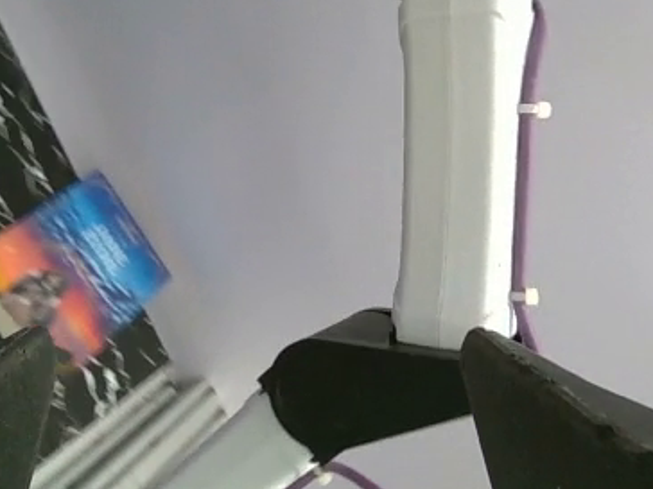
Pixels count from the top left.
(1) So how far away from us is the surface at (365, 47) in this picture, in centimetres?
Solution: Around 64.4 centimetres.
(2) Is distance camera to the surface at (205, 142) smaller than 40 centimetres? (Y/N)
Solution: N.
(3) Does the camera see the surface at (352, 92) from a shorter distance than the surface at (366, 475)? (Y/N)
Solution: Y.
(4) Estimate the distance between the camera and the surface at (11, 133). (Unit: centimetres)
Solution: Around 70.4 centimetres.
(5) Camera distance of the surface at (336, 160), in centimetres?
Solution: Around 69.1 centimetres.
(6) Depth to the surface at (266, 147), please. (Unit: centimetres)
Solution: Around 71.2 centimetres.
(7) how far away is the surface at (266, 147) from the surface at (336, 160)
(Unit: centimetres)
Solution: Around 7.5 centimetres.
